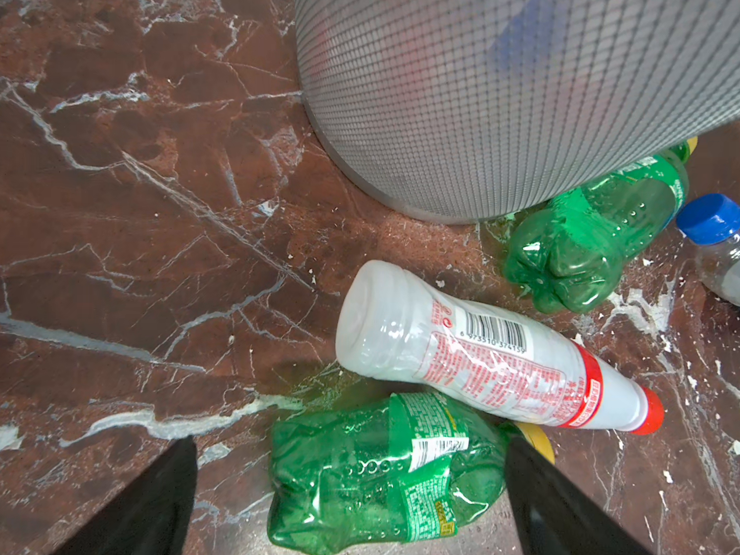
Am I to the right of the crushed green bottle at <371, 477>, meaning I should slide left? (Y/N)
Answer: N
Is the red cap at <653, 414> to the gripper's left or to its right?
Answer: With the gripper as reference, the red cap at <653, 414> sits to the right.
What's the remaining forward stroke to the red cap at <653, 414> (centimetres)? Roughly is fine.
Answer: The remaining forward travel before the fingers are even with the red cap at <653, 414> is 8 cm.
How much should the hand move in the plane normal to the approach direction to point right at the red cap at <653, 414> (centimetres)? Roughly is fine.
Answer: The sideways and vertical offset from the gripper's axis to the red cap at <653, 414> is 19 cm to the right and 8 cm down.
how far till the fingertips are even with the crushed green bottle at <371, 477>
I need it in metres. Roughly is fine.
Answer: In the pointing direction, the distance still to close between the jaws and the crushed green bottle at <371, 477> is 0.04 m.
